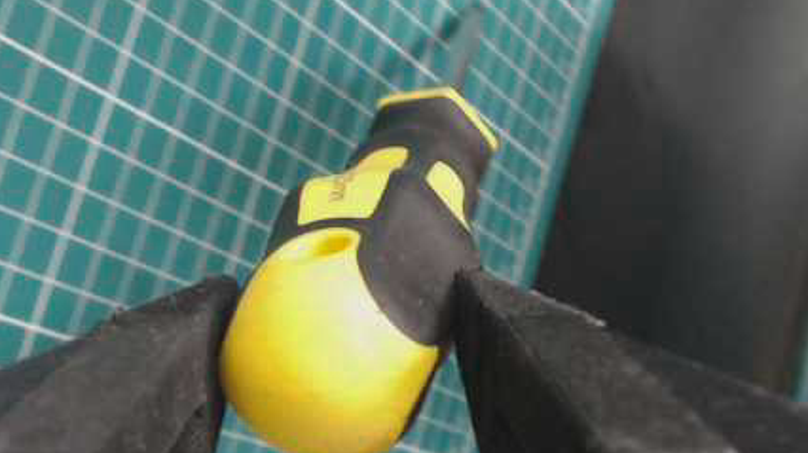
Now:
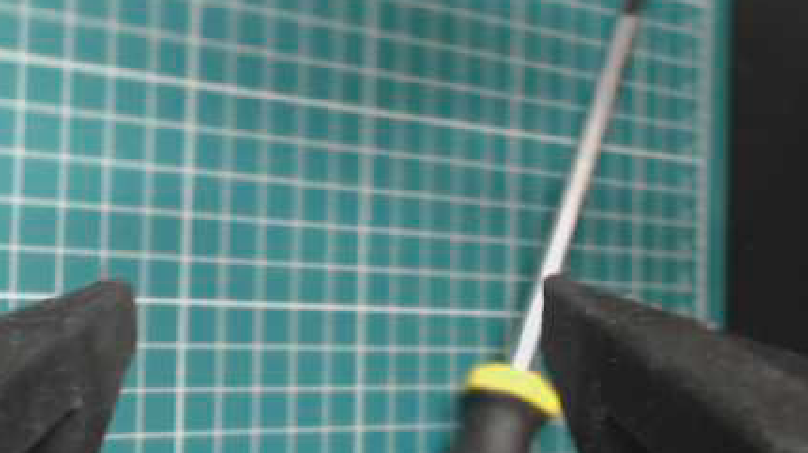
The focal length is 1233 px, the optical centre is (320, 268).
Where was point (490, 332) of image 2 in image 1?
hidden
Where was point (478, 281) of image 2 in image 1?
hidden
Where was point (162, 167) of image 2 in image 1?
[44, 184]
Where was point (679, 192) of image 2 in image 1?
hidden
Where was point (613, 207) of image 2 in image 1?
hidden
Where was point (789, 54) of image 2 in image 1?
[585, 228]
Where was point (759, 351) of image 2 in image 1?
on the gripper
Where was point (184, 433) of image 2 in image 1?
out of view
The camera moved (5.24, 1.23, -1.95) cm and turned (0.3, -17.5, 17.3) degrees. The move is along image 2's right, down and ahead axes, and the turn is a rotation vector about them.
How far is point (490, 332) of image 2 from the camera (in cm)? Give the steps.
Match in image 1: hidden, so can't triangulate
Depth ≈ 32.2 cm
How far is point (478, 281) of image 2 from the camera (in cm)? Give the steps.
Match in image 1: hidden, so can't triangulate
Depth ≈ 32.0 cm
